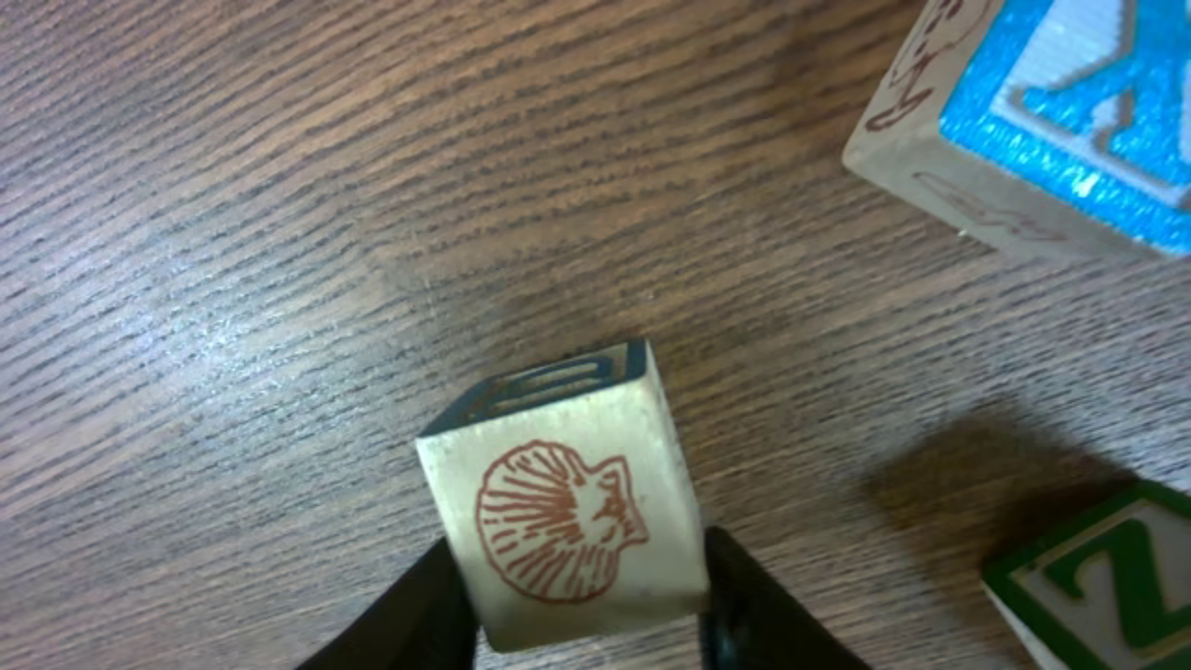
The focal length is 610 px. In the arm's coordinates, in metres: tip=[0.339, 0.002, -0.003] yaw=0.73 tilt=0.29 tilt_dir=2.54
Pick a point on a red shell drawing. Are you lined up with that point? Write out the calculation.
Red shell drawing: at (561, 522)
Going straight down, the gripper lands at: (588, 555)
Offset right in the image ≈ -0.002 m
Offset up in the image ≈ 0.014 m
Image right, in the arm's axes = (cos(yaw), sin(yaw)) = (cos(0.73), sin(0.73)) = (0.745, 0.667)
Image up, in the arm's axes = (-sin(yaw), cos(yaw)) = (-0.667, 0.745)
Move = offset right · image right + offset up · image up = -0.002 · (0.745, 0.667) + 0.014 · (-0.667, 0.745) = (-0.011, 0.009) m
Goal = tip + move = (0.339, 0.002) + (-0.011, 0.009) = (0.328, 0.011) m
Distance to move = √((-0.011)² + 0.009²) = 0.014 m
Lined up (within 0.02 m)? 0.014 < 0.02, so yes
